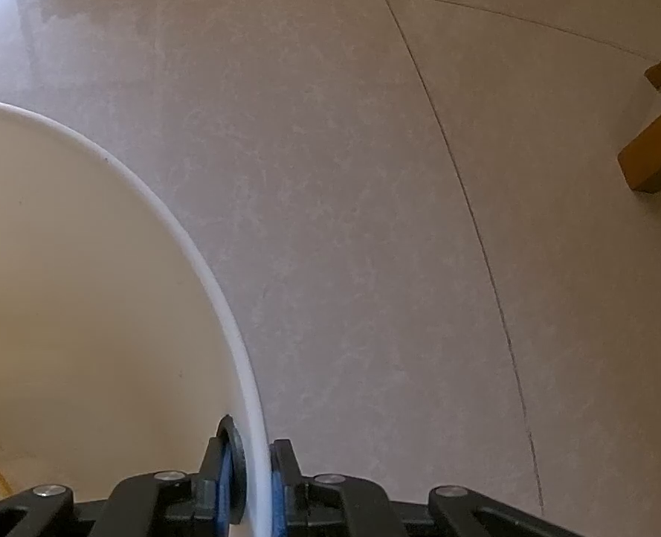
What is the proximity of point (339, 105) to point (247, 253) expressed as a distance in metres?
0.186

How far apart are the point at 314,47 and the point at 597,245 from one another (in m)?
0.361

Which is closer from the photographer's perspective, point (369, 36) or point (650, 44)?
point (369, 36)

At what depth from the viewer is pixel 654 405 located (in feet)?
1.677

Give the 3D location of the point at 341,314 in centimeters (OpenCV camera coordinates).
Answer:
(0.9, 3.6, 44.8)

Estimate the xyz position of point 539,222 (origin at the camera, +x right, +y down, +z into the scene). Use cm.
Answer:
(21.4, -4.9, 55.0)

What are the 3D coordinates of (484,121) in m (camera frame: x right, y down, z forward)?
(0.169, -0.158, 0.584)

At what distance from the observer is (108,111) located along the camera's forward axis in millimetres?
464

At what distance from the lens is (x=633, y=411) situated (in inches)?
19.65

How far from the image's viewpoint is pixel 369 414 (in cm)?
42.5

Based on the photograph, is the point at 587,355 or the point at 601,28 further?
the point at 601,28

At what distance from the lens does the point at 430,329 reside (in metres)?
0.466

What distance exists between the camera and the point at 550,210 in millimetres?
561

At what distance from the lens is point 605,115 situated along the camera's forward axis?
2.182ft

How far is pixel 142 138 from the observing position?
46.2cm

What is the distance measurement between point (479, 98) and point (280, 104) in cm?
23.1

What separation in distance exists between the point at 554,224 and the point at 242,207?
31.8 centimetres

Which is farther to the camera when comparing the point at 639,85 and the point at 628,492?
the point at 639,85

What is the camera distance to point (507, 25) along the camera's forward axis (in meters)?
0.678

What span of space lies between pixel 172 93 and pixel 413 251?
257 millimetres

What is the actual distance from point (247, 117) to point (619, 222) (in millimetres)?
425
